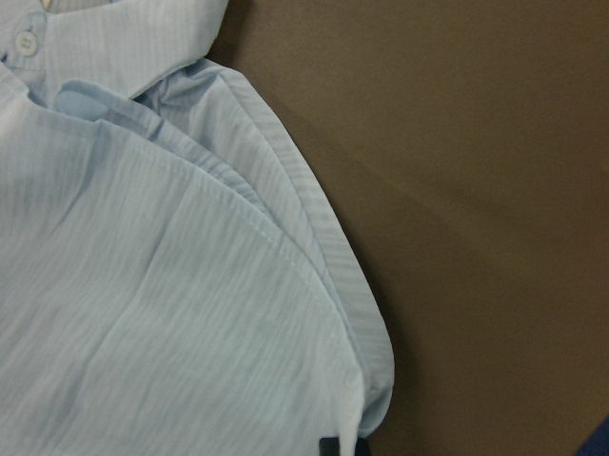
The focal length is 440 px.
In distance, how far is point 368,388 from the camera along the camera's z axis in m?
0.157

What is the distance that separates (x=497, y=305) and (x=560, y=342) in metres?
0.026

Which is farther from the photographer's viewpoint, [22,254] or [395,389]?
[22,254]

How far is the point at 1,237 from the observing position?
221 millimetres

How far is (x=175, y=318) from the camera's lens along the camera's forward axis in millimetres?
196

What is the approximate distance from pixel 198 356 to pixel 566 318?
14.9 centimetres

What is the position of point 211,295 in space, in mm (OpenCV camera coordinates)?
(-41, 31, 194)

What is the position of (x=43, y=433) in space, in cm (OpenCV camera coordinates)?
(-12.3, 9.7, 20.5)

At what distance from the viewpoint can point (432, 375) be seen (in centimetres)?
17.7

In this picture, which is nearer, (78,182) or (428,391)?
(428,391)

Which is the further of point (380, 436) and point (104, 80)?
point (104, 80)

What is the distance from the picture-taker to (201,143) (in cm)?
19.9

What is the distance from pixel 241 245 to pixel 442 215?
8.5 cm

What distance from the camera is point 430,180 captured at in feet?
0.589

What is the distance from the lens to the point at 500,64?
6.86 inches

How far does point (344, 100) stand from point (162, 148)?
8.4 centimetres

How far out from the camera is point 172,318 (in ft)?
0.643

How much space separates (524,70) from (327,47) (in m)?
0.081

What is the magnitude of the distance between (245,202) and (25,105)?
4.92 inches

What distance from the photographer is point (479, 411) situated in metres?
0.172

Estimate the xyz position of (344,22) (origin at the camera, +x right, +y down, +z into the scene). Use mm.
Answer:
(17, -89, 191)
